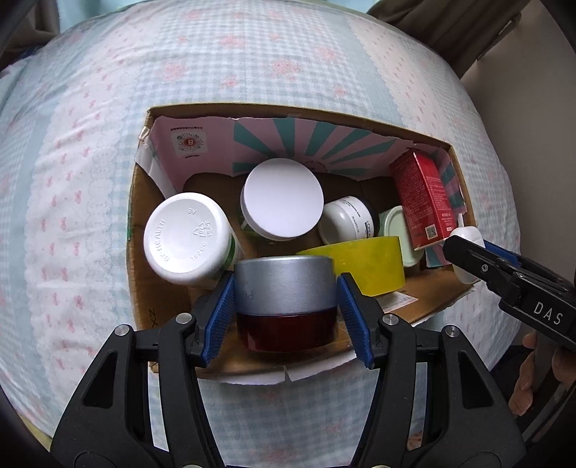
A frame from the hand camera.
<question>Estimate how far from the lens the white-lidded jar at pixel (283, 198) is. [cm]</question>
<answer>18.0 cm</answer>
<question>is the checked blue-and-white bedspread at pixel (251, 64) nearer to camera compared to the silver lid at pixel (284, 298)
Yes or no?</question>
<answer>no</answer>
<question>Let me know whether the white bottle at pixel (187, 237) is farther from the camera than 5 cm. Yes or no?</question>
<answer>yes</answer>
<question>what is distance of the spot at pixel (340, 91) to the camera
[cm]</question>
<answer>29.9 cm</answer>
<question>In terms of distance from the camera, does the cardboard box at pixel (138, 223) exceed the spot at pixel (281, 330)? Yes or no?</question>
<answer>yes</answer>
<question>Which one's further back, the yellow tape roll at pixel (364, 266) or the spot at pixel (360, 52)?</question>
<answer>the spot at pixel (360, 52)</answer>
